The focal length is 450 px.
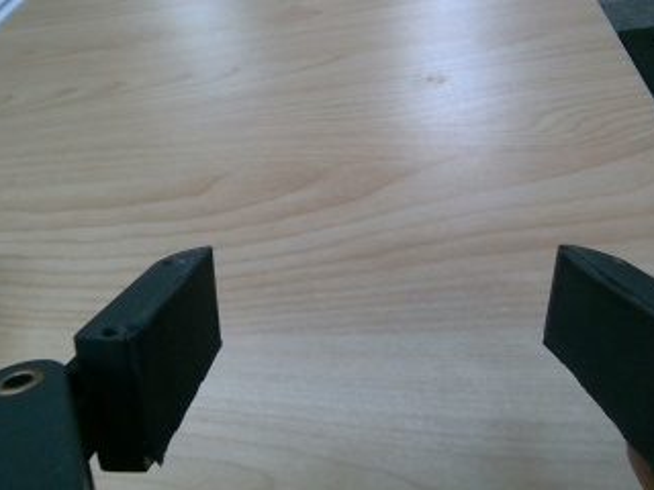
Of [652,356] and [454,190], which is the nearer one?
[652,356]

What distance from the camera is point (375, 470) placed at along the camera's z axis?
12.6 cm

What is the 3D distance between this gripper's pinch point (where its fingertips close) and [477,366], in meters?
0.05

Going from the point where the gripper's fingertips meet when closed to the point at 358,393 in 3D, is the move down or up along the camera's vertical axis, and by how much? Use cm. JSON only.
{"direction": "down", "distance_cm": 4.1}

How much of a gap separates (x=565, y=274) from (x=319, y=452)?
0.288ft

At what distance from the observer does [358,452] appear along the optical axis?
13.0cm

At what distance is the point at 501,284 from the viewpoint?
153 millimetres

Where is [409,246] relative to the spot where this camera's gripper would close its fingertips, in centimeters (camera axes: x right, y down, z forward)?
(1.8, -0.6, 6.0)

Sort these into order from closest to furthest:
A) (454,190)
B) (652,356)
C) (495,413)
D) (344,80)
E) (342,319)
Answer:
1. (652,356)
2. (495,413)
3. (342,319)
4. (454,190)
5. (344,80)

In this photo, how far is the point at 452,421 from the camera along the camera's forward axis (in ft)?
0.43

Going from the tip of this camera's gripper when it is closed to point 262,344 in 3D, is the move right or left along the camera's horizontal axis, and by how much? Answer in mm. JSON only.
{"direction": "left", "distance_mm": 36}

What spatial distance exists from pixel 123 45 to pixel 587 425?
36.6cm

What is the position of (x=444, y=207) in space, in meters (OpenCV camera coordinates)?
(0.048, -0.015, 0.179)

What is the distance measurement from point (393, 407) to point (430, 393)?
0.01 m

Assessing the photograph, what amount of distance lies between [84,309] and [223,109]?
131mm

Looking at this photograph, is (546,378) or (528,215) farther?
(528,215)

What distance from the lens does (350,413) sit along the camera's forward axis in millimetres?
138

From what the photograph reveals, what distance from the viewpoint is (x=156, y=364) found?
0.235 ft

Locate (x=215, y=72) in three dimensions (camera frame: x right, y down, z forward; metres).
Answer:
(-0.070, -0.109, 0.283)

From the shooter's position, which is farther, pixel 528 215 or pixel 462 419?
pixel 528 215

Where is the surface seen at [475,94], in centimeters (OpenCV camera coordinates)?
(7.4, -7.5, 21.9)

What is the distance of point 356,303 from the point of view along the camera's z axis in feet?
0.53

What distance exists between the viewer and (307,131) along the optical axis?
8.93 inches

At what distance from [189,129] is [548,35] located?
205 mm

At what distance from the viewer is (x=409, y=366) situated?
143 millimetres

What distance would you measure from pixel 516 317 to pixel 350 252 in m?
0.07

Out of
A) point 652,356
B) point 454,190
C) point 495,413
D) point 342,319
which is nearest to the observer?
point 652,356
